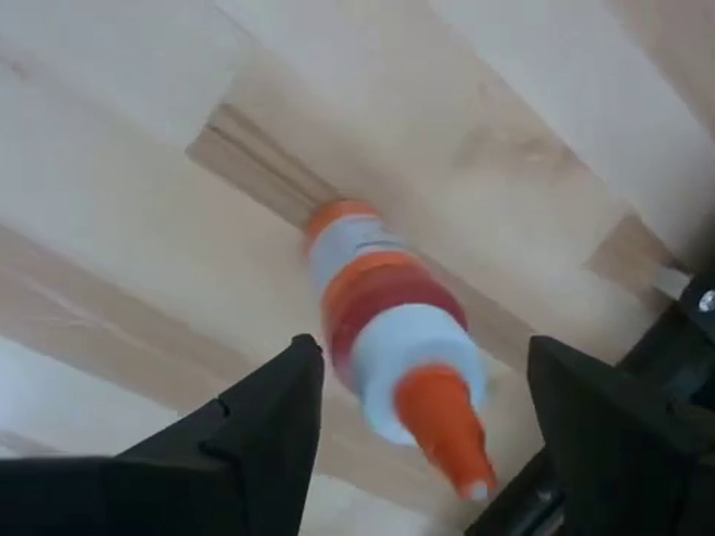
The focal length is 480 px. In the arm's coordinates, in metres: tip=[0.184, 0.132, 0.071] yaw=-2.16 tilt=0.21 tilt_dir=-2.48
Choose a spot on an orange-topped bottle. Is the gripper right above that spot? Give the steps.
Orange-topped bottle: pixel (404, 352)
Spot straight below the gripper: (428, 353)
Offset right in the picture ≈ -0.008 m
Offset up in the picture ≈ 0.009 m
Picture right, in the arm's axes = (cos(yaw), sin(yaw)) = (cos(-2.16), sin(-2.16)) = (-0.556, -0.831)
Picture up, in the arm's axes = (-sin(yaw), cos(yaw)) = (0.831, -0.556)
Move = offset right · picture right + offset up · picture up = -0.008 · (-0.556, -0.831) + 0.009 · (0.831, -0.556) = (0.012, 0.002) m
Goal = tip + move = (0.184, 0.132) + (0.012, 0.002) = (0.196, 0.134) m
Length of the move = √(0.012² + 0.002²) = 0.012 m
Lined up (within 0.02 m)? 0.012 < 0.02, so yes
